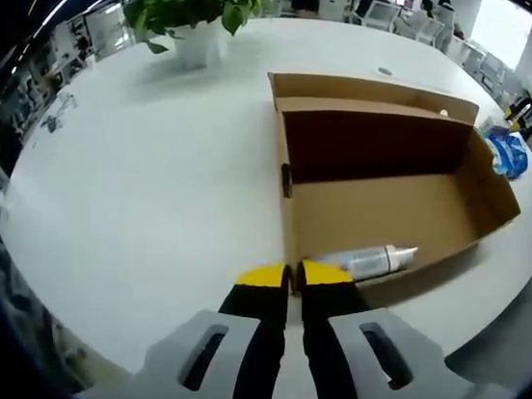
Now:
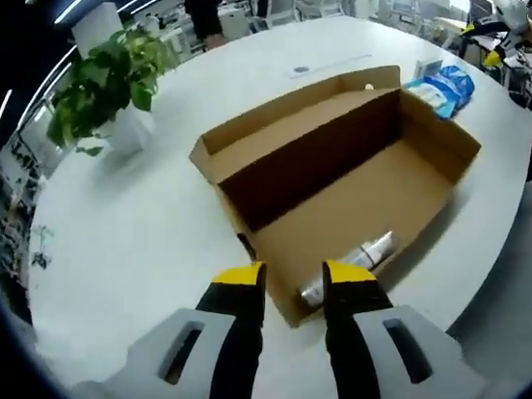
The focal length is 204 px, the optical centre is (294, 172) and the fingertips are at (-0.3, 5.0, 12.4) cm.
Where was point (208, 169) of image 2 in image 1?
[276, 99]
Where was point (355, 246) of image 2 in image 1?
[381, 244]
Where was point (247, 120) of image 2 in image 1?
[324, 82]
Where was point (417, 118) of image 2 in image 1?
[478, 158]
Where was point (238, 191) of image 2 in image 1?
[296, 133]
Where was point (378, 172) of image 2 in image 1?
[422, 190]
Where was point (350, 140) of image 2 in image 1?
[412, 146]
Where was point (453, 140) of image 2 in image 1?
[498, 196]
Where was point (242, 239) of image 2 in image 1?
[284, 171]
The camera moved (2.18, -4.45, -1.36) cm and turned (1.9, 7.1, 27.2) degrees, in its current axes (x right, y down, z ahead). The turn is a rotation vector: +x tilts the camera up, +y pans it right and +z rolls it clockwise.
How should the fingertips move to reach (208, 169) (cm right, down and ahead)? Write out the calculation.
Match in image 1: (276, 99)
Lens distortion: small
Corrected for the turn = (276, 99) rotated by (-1.9, -7.1, -27.2) degrees = (221, 127)
Shift in y = 127 - 169 = -42 px
Pixels from centre = 127 - 172 = -45 px
Depth = (focal length * move down - pixels from centre * move ahead) / shift = (204 * (-4.45) - (-45) * (-1.36)) / (-42) = (-907.8 - 61.2) / (-42) = -969 / (-42) = 23.1 cm
Right of the camera ~ -10.4 cm
Down from the camera ~ -0.4 cm
Offset = (right, down, depth) - fingertips = (-10.4, -0.4, 23.1) - (-0.3, 5.0, 12.4) = (-10.1, -5.4, 10.7) cm
Between the fingers? no
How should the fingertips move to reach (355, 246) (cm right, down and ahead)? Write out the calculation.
Match in image 1: (381, 244)
Lens distortion: too large to triangulate
Depth ~ 22.4 cm
Right of the camera ~ 7.2 cm
Down from the camera ~ 8.8 cm
Offset = (right, down, depth) - fingertips = (7.2, 8.8, 22.4) - (-0.3, 5.0, 12.4) = (7.5, 3.8, 10.0) cm
Between the fingers? no
